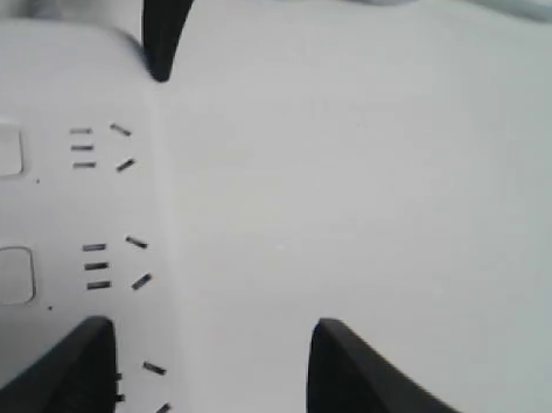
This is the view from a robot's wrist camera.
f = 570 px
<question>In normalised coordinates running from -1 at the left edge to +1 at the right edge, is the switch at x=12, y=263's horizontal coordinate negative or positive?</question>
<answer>negative</answer>
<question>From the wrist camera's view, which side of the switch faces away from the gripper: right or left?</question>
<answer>left</answer>
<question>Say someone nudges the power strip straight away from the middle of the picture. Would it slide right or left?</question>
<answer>left</answer>
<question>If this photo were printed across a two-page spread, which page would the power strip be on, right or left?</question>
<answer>left</answer>
